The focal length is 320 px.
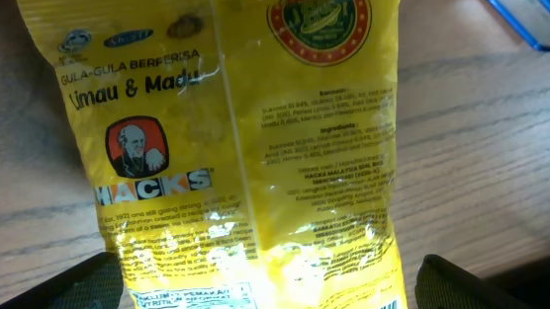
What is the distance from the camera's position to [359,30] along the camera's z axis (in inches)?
3.46

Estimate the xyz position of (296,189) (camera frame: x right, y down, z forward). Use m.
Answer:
(0.006, 0.010, 0.092)

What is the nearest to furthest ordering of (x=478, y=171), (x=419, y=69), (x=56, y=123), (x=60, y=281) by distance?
1. (x=60, y=281)
2. (x=56, y=123)
3. (x=419, y=69)
4. (x=478, y=171)

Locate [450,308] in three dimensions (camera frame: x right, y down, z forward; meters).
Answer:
(0.043, 0.038, 0.080)

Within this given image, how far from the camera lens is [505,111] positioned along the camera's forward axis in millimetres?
150

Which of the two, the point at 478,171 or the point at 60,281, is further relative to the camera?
the point at 478,171

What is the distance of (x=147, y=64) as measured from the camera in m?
0.08

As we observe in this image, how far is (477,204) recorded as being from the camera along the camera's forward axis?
6.63 inches

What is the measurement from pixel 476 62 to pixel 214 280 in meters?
0.14

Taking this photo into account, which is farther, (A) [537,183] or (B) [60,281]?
(A) [537,183]

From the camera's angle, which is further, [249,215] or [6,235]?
[6,235]

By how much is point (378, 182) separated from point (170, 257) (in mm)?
65

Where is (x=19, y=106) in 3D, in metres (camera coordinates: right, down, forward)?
(-0.086, -0.016, 0.104)

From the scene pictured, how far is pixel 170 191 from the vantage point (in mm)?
88

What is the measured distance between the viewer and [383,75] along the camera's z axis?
0.09 metres

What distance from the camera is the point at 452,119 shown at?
5.70 inches

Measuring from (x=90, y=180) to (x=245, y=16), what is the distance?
0.06 meters

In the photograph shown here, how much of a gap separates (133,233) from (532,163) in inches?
7.43

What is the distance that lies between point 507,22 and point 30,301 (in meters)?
0.18

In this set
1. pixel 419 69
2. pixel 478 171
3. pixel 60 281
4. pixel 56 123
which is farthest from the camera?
pixel 478 171

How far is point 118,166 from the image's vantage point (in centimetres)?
8.6

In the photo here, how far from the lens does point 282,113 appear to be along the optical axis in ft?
0.29

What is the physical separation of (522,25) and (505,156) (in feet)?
0.21
